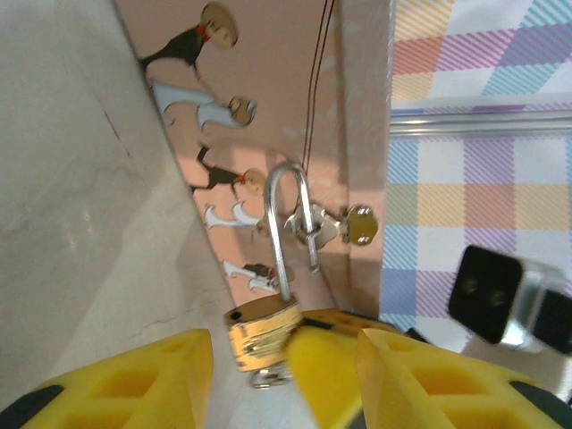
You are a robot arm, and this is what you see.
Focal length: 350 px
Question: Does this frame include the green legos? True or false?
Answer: false

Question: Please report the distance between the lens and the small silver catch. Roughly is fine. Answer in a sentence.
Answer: From the lens, the small silver catch is about 15 centimeters away.

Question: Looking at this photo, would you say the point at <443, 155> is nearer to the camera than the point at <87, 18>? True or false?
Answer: false

